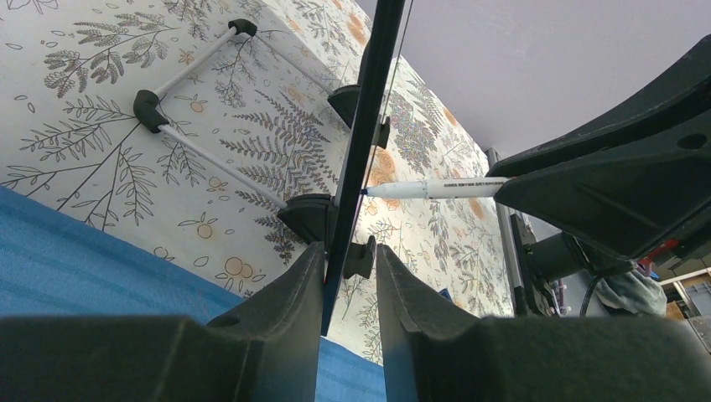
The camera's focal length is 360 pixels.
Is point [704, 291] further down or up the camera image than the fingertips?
down
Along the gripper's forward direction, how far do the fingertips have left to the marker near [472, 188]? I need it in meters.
0.047 meters
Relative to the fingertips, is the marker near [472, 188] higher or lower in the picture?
higher
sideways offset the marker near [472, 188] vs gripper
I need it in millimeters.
62 millimeters right
